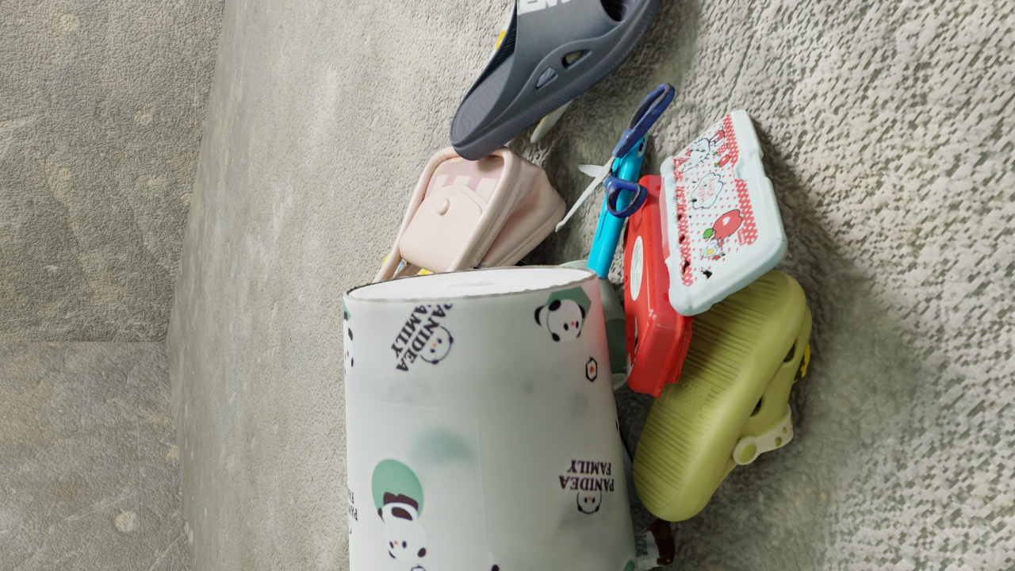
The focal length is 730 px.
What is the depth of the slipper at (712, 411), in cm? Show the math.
Opposite edges: (791, 276), (670, 522)
True size across the line of sight ≈ 19.4 cm
Size in pixels = √((791 − 670)² + (522 − 276)²) = 274 px
Distance from the camera = focal length × true size / size in pixels = 730 × 19.4 / 274 = 51.7 cm
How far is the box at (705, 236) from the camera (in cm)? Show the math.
Opposite edges: (743, 111), (635, 391)
True size across the line of sight ≈ 21.7 cm
Size in pixels = √((743 − 635)² + (391 − 111)²) = 300 px
Distance from the camera = focal length × true size / size in pixels = 730 × 21.7 / 300 = 52.8 cm
